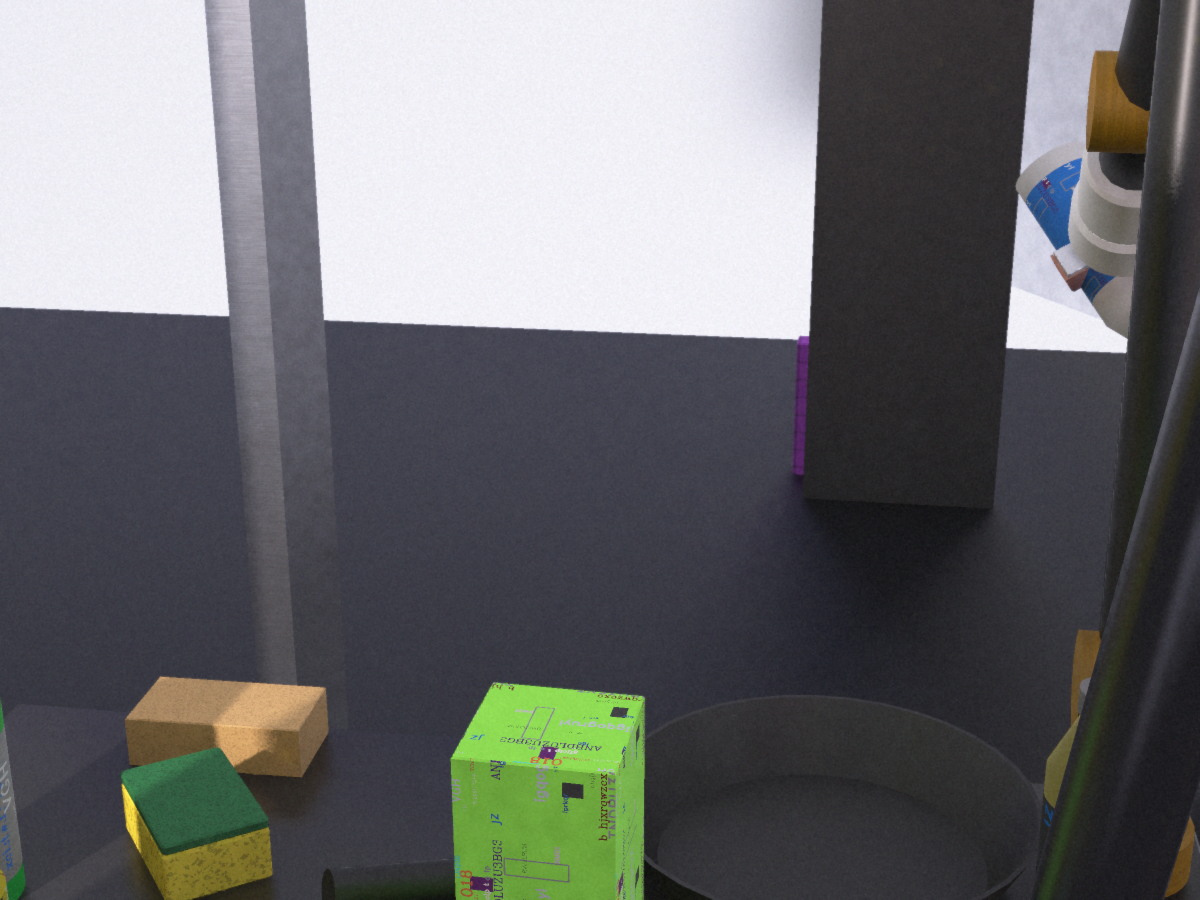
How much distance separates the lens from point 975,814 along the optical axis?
99.0 centimetres

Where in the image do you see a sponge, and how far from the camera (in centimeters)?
(196, 825), 93.6 centimeters

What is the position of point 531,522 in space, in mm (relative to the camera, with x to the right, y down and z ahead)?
(-158, 167, 3914)

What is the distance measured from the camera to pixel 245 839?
3.080ft

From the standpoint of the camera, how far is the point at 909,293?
3.837 meters

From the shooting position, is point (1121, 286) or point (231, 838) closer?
point (231, 838)

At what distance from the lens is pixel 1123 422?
883 millimetres

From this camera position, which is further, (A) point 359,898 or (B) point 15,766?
(B) point 15,766

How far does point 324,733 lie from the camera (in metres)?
1.101

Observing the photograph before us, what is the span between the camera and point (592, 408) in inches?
185.10

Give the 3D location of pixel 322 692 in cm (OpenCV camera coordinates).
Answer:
(-17.9, 15.6, 109.3)

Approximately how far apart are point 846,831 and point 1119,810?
41.2 cm

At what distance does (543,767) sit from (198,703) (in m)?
0.459

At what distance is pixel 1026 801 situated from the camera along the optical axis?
3.125 ft

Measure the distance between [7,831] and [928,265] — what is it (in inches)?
123.55

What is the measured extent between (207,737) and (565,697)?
39.8 cm

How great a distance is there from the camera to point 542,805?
0.690 m

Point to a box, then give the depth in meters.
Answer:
[230,724], 1.053 meters

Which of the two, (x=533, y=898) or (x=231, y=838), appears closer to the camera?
(x=533, y=898)
